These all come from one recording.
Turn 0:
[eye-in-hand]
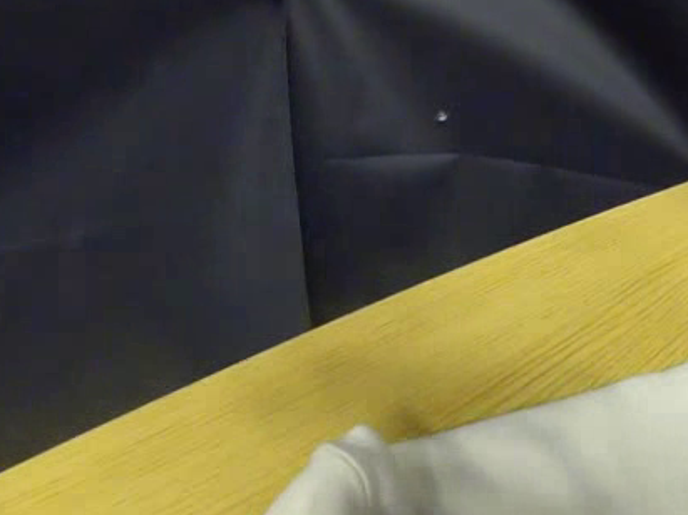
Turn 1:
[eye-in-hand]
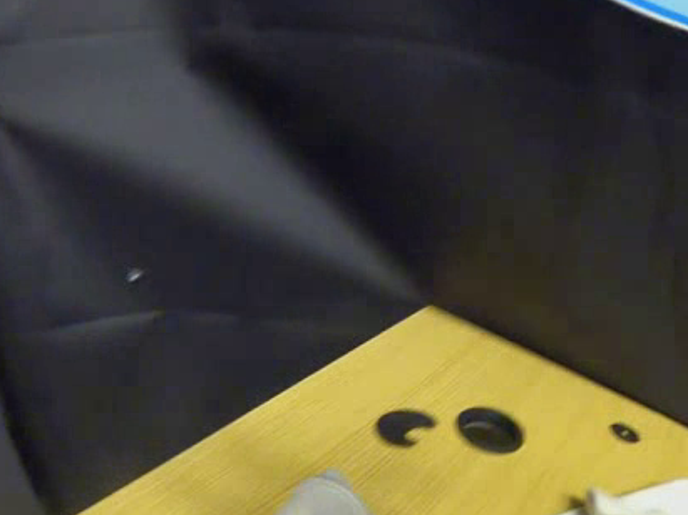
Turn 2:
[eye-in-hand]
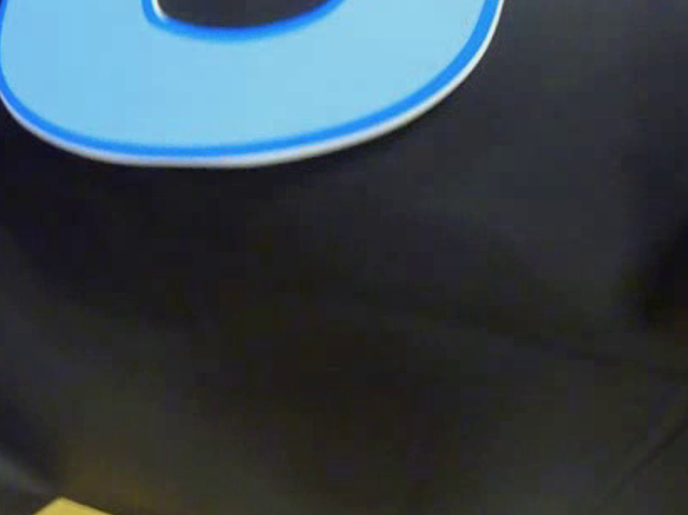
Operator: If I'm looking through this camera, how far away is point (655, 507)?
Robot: 9.9 inches
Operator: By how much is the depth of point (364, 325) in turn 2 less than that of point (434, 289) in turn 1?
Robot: 8.7 inches
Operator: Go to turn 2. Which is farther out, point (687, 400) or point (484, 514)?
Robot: point (484, 514)
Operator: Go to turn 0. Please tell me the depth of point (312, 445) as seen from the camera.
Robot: 7.6 inches
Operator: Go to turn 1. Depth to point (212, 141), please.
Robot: 18.9 inches
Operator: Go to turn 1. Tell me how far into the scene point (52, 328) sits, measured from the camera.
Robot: 20.1 inches
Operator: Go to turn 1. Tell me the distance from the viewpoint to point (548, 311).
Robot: 15.9 inches
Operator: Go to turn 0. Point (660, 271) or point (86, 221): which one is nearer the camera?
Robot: point (660, 271)
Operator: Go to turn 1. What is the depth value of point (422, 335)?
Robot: 19.6 inches
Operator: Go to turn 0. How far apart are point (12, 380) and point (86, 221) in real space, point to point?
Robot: 9.1 inches
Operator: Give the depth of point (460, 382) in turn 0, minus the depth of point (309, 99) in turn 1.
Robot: -7.8 inches
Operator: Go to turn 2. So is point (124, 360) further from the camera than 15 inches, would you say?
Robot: no
